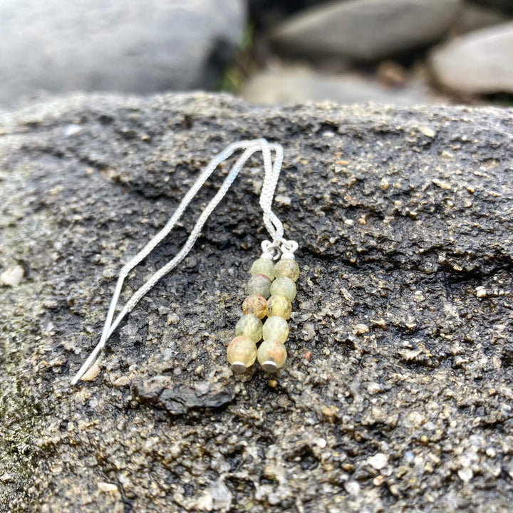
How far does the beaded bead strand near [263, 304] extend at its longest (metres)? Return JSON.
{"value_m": 0.019}

